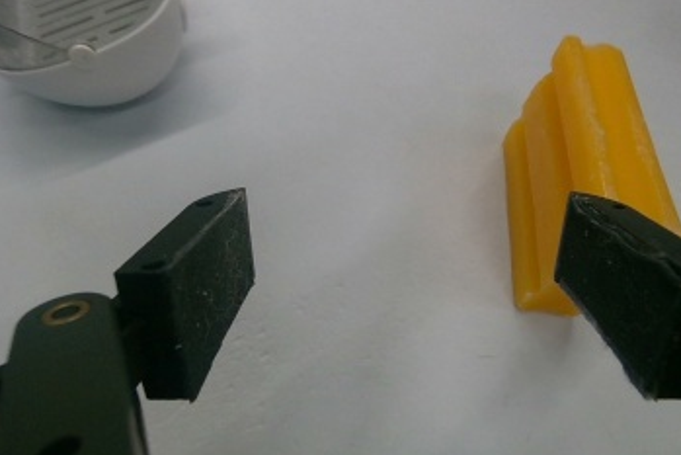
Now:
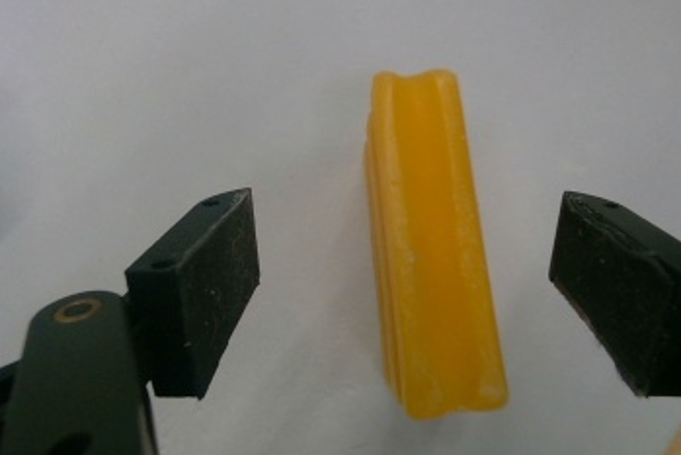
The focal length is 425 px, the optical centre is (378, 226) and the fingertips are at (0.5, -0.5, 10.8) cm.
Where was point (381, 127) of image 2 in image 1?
[566, 79]
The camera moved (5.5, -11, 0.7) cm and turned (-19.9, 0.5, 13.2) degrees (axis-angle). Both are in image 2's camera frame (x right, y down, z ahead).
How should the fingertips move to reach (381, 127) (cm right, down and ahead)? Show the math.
Same point in image 1: (566, 79)
Lens distortion: small
With the camera's turn undone = (566, 79) rotated by (19.9, -0.5, -13.2) degrees = (539, -169)
Parallax in y = -169 - 127 = -296 px
Pixels from centre = -169 - 226 = -395 px
Depth = (focal length * move down - pixels from centre * move ahead) / parallax = (425 * (-11) - (-395) * 0.7) / (-296) = (-4675 - (-276.5)) / (-296) = -4398.5 / (-296) = 14.9 cm
Right of the camera = (x - centre x) * depth / focal length = (381 - 378) * 14.9 / 425 = 0.1 cm
Down from the camera = (y - centre y) * depth / focal length = (127 - 226) * 14.9 / 425 = -3.5 cm
Offset = (right, down, depth) - fingertips = (0.1, -3.5, 14.9) - (0.5, -0.5, 10.8) = (-0.4, -3.0, 4.1) cm
Is that point where the fingertips would close? no
